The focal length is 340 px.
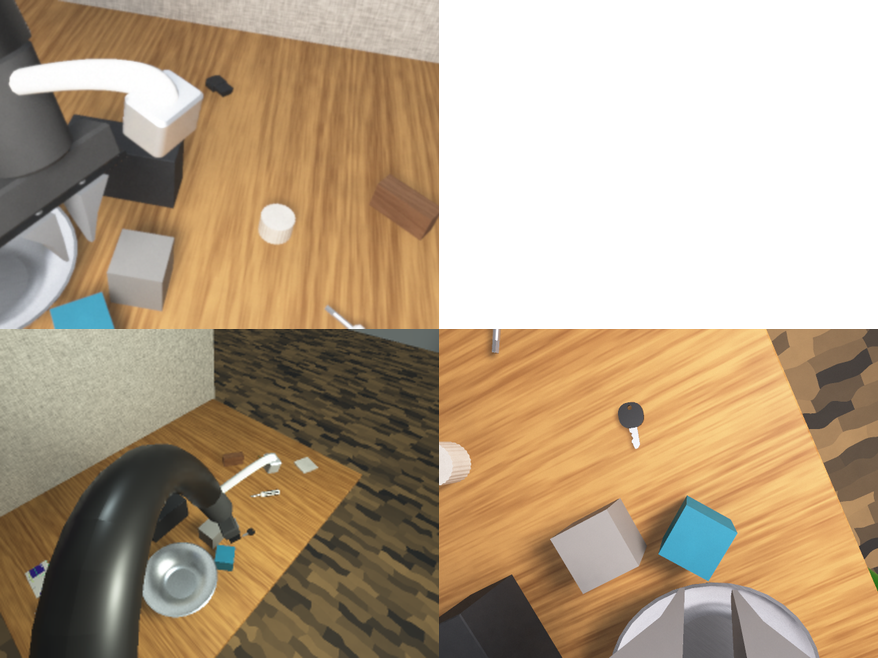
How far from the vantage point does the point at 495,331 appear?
0.290m

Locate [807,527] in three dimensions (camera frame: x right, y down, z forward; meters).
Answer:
(0.136, 0.032, 0.303)

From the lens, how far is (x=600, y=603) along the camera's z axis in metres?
0.333

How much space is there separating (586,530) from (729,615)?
0.158 m

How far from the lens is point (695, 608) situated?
1.050 feet

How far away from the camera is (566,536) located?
0.888 feet

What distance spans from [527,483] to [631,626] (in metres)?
0.159

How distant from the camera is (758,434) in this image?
0.965 ft

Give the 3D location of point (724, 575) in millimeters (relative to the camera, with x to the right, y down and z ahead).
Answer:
(62, 77, 317)

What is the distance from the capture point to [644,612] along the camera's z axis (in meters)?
0.285

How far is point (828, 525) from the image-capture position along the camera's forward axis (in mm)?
301

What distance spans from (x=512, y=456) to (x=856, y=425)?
1089 millimetres

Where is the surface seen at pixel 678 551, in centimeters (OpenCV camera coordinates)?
(1.6, 4.6, 27.0)

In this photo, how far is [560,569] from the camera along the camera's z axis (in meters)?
0.331

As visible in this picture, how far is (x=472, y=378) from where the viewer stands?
0.310 meters

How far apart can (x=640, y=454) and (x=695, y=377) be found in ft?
0.271

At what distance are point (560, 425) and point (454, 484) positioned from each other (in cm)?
11.5
